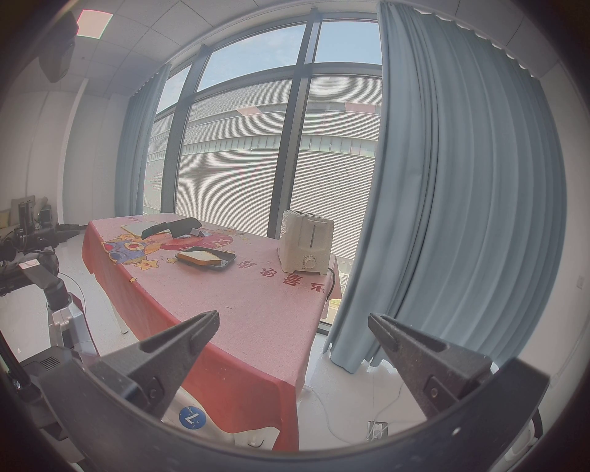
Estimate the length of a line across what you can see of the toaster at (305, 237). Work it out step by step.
Actual size ≈ 15.9 cm
Endpoints: (301, 271), (309, 213)
Apparent size = sqrt((309 - 301)^2 + (271 - 213)^2) = 59 px
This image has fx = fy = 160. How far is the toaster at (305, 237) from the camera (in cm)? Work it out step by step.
Depth = focal length * actual size / apparent size = 160 * 15.9 / 59 = 43.1 cm
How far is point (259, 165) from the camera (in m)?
1.102
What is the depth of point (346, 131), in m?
0.865
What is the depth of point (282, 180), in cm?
98.4
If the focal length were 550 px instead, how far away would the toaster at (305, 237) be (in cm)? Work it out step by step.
Depth = focal length * actual size / apparent size = 550 * 15.9 / 59 = 148.2 cm
